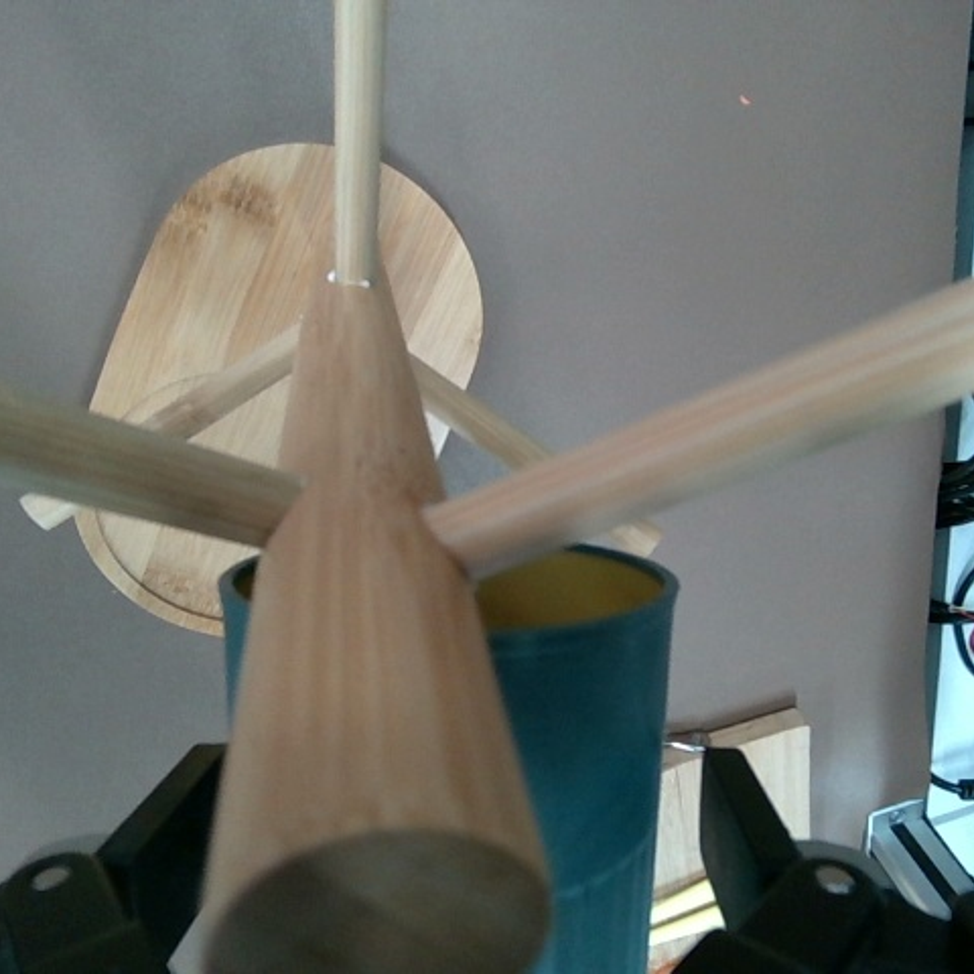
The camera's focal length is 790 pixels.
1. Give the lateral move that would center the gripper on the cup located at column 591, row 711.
2.0 centimetres right.
